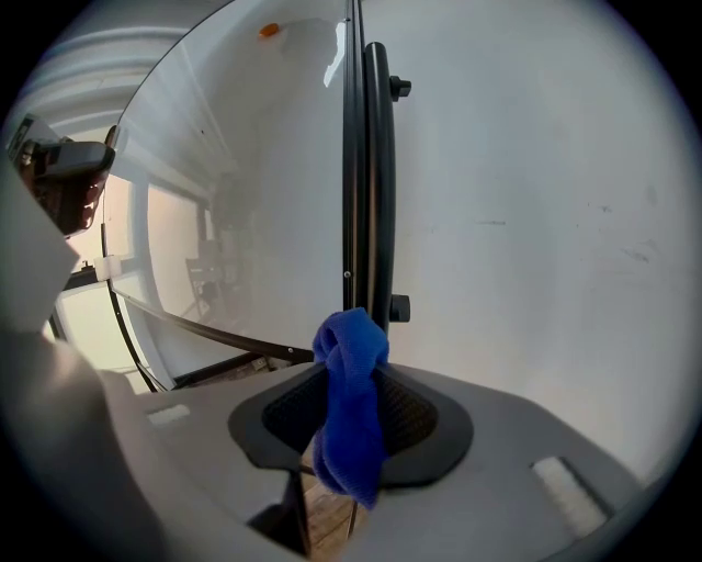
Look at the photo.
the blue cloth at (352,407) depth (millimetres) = 86
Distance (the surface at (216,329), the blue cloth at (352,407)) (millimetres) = 217
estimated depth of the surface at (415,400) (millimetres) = 61
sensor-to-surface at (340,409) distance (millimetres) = 86
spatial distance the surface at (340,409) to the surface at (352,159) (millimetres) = 173
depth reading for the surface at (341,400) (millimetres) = 87
